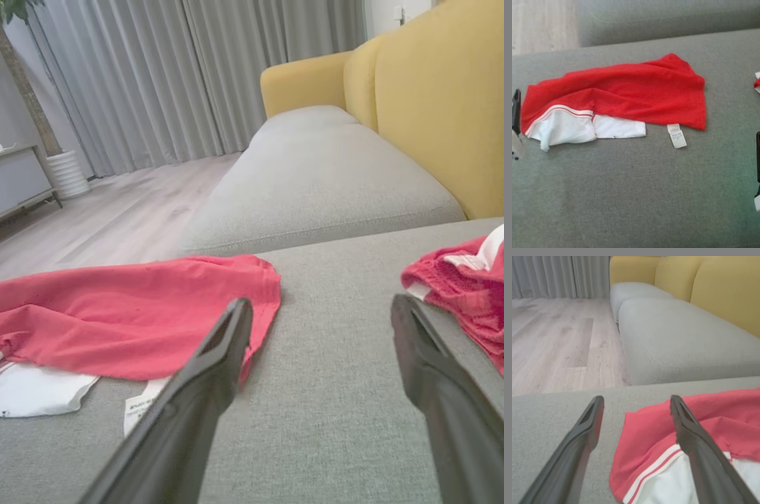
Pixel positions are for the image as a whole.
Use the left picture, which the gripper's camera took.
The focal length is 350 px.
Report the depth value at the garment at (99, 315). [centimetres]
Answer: 34.2 centimetres
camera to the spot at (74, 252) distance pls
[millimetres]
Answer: 1963 millimetres
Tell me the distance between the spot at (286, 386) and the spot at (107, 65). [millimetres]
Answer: 4141 millimetres
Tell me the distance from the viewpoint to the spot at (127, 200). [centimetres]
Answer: 281.1 centimetres
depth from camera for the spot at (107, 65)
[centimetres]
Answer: 366.4 centimetres
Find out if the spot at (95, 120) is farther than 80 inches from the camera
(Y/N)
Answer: Y
